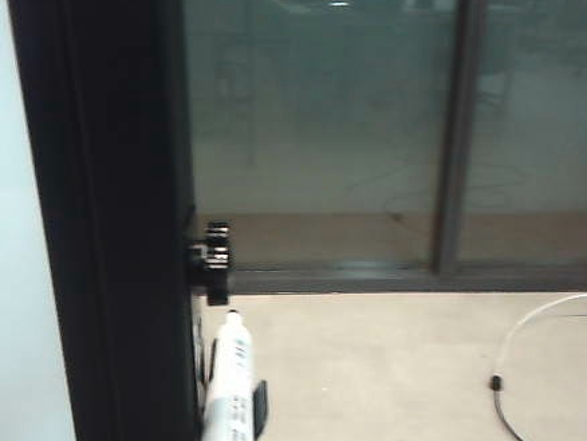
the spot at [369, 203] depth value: 1914 millimeters
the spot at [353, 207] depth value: 1917 millimeters
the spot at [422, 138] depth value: 1844 millimeters
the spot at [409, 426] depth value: 1402 millimeters
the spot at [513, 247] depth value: 1979 millimeters
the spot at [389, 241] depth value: 1968 millimeters
